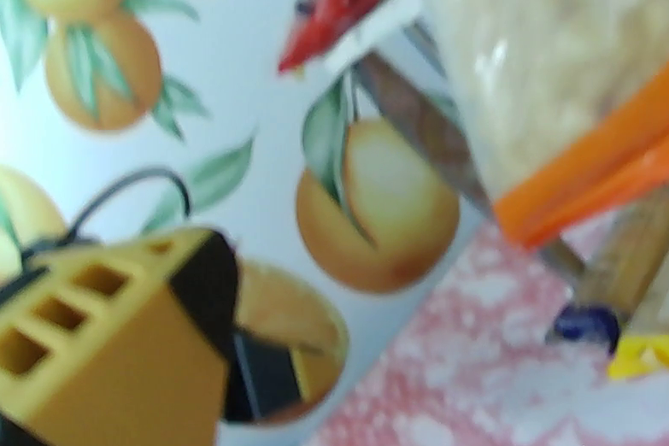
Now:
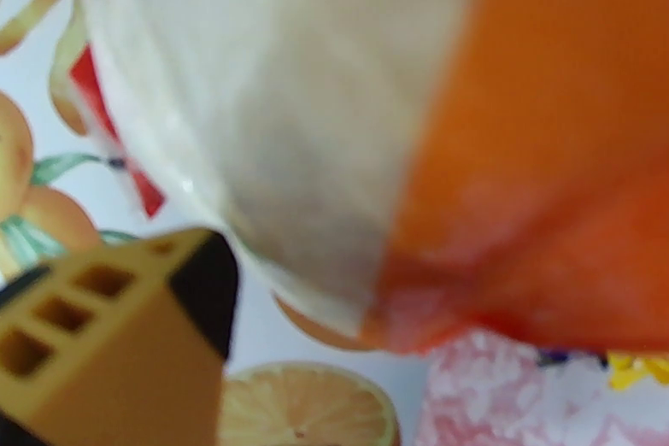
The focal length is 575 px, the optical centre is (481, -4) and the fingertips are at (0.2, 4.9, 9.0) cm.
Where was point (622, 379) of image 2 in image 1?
[620, 369]
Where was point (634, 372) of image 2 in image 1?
[639, 363]
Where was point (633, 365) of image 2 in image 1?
[643, 353]
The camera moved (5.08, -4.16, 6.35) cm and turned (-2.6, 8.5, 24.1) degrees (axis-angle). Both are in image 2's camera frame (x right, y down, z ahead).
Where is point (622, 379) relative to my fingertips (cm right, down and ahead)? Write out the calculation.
Match in image 1: (620, 369)
Lens distortion: too large to triangulate
Depth by eye ≈ 26.4 cm
Right of the camera ≈ 8.1 cm
Down from the camera ≈ 22.2 cm
Offset = (right, down, depth) - fingertips = (8.1, 22.2, 26.4) - (0.2, 4.9, 9.0) = (7.9, 17.3, 17.4) cm
Would the fingertips close on that exact spot? no
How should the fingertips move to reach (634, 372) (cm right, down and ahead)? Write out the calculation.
Match in image 1: (639, 363)
Lens distortion: too large to triangulate
Depth by eye ≈ 25.7 cm
Right of the camera ≈ 8.6 cm
Down from the camera ≈ 21.2 cm
Offset = (right, down, depth) - fingertips = (8.6, 21.2, 25.7) - (0.2, 4.9, 9.0) = (8.4, 16.3, 16.7) cm
Would the fingertips close on that exact spot? no
